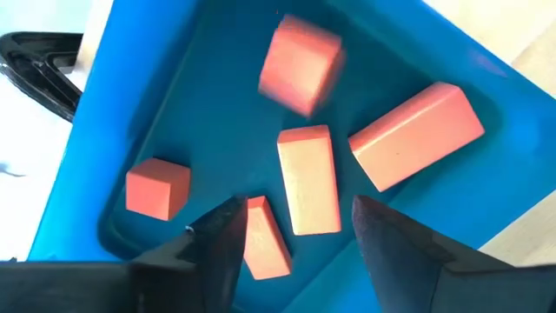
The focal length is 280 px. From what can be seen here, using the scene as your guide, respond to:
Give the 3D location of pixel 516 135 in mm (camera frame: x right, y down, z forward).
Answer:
(112, -11, 132)

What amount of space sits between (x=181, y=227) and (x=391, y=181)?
161 mm

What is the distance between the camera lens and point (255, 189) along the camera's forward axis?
0.203 meters

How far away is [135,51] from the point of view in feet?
0.445

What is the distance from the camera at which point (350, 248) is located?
20.8 centimetres

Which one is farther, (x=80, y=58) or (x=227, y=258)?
(x=80, y=58)

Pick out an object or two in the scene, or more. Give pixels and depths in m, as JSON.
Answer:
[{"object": "long bar", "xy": [416, 134], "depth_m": 0.145}, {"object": "blurred orange-red cube", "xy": [300, 63], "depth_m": 0.137}, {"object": "orange-red blocks", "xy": [306, 179], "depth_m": 0.160}]

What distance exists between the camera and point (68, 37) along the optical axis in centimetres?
20.0

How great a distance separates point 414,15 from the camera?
108 millimetres

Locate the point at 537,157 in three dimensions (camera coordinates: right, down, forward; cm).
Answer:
(11.1, -0.1, 12.0)

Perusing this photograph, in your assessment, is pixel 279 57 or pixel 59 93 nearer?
pixel 279 57

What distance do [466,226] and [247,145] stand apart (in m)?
0.133

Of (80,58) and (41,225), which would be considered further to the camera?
(80,58)

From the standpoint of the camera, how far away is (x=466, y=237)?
13.0 cm

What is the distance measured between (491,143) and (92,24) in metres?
0.246

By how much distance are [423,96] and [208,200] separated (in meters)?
0.158

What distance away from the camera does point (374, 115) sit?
6.84 inches

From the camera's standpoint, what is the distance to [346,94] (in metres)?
0.172
